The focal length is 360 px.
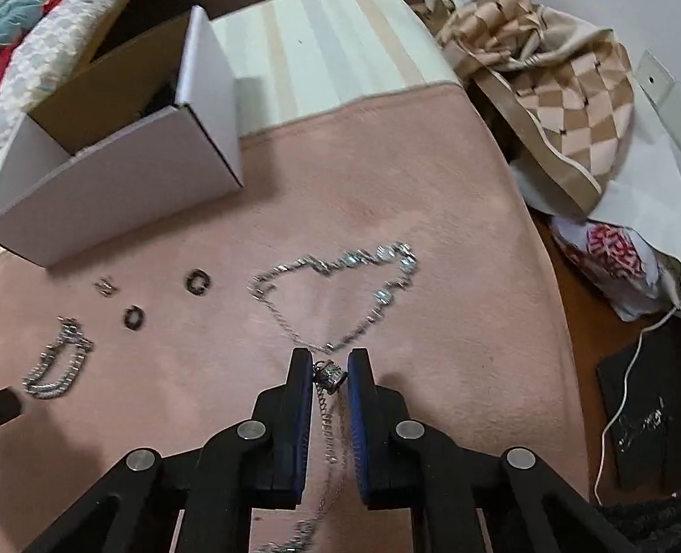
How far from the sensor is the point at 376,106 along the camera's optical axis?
20.7 cm

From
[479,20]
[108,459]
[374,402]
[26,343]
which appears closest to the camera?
[374,402]

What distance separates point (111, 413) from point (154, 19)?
6.553 ft

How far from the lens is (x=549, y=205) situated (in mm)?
556

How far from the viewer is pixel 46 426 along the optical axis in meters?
0.165

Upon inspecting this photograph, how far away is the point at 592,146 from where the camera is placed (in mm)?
437

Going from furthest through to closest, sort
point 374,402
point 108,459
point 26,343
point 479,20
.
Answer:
point 479,20, point 26,343, point 108,459, point 374,402

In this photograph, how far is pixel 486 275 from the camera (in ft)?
0.525

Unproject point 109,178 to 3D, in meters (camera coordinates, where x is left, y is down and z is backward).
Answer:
(0.123, -0.051, -0.159)

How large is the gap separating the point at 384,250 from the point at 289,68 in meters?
0.167

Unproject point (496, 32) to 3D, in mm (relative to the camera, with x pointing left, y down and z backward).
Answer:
(-278, -423, -485)

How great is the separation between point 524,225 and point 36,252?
312 mm

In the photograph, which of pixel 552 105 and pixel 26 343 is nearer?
pixel 26 343

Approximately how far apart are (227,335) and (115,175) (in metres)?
0.104

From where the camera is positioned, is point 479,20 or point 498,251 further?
point 479,20

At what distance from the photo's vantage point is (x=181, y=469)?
0.064m

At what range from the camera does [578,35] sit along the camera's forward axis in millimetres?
418

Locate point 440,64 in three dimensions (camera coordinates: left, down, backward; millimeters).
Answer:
(-70, -147, -214)

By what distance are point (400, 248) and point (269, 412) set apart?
108mm

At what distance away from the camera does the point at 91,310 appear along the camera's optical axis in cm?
19.0

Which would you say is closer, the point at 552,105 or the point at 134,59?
the point at 134,59

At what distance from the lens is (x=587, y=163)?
0.437 metres

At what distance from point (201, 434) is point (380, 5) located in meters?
0.337
